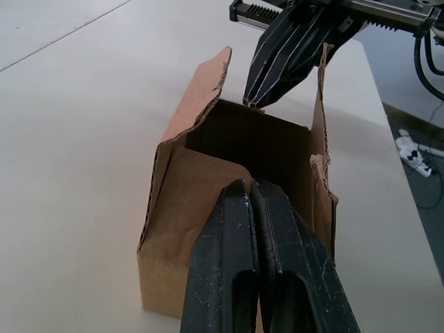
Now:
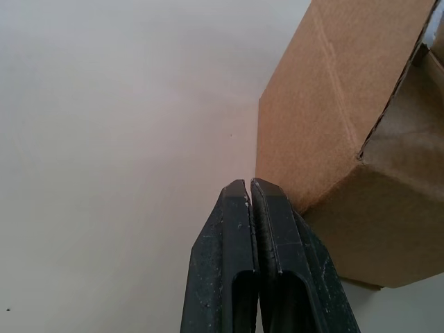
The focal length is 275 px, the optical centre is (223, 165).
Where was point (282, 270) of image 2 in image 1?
on the gripper
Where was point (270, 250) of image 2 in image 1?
on the gripper
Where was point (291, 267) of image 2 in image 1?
on the gripper
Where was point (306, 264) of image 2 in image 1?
on the gripper
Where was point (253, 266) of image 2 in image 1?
on the gripper
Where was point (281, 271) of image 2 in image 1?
on the gripper
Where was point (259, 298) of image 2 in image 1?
on the gripper
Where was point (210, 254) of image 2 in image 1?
on the gripper
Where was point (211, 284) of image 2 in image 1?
on the gripper
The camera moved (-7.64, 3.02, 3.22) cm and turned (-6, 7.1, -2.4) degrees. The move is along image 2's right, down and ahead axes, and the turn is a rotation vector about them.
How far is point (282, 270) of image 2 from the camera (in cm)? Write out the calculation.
Same point in image 1: it moves with the camera, so can't triangulate
Estimated depth ~ 5.7 cm
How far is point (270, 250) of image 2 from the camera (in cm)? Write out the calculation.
Same point in image 1: it moves with the camera, so can't triangulate
Estimated depth ~ 6.2 cm
